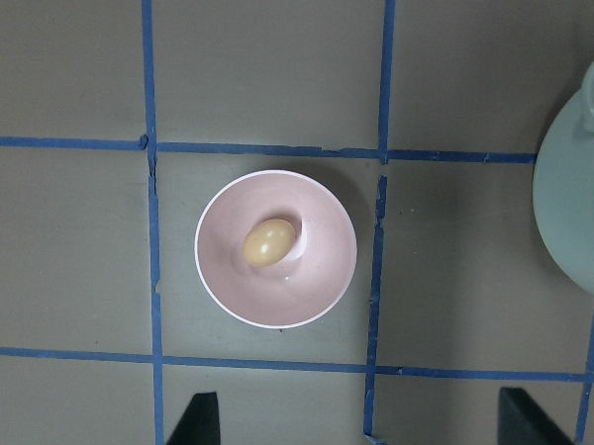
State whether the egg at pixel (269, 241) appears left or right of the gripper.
left
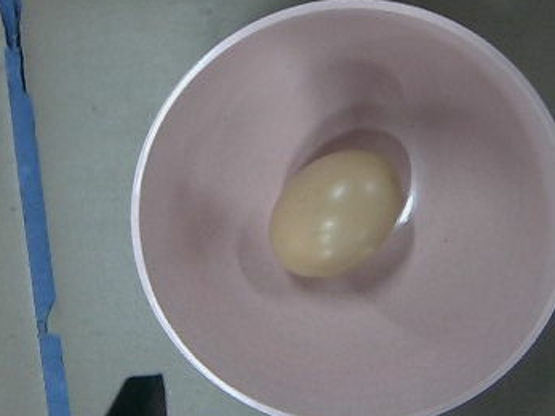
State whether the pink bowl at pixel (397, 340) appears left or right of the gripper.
right
